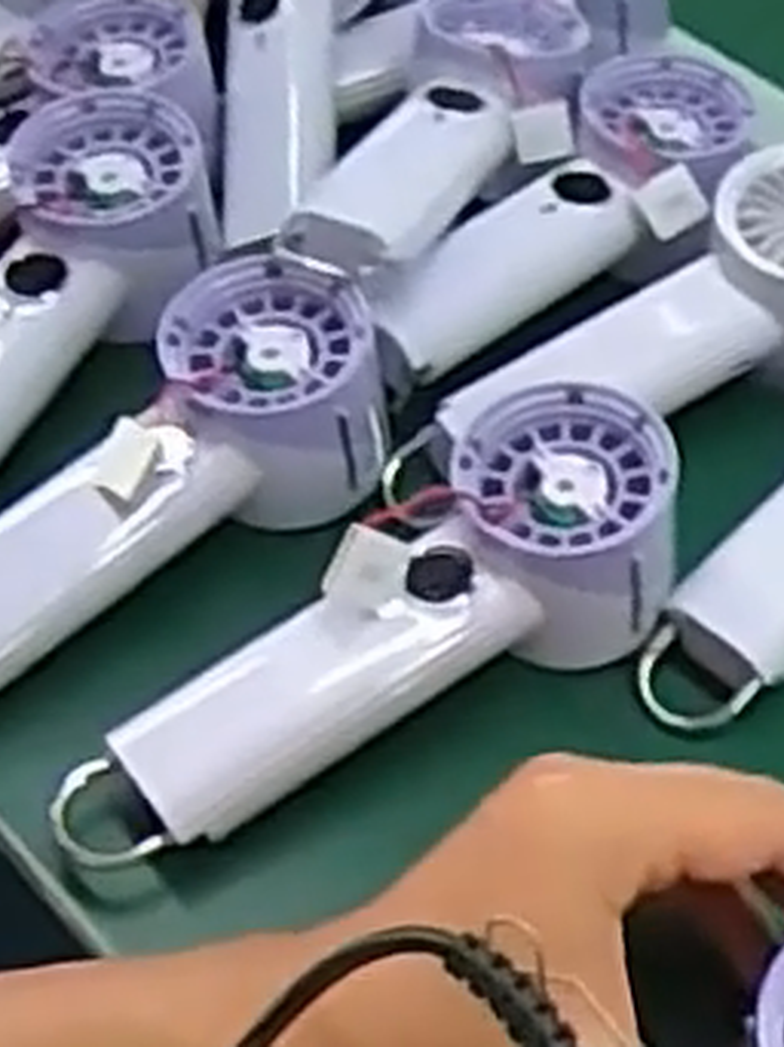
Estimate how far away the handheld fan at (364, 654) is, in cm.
48.3
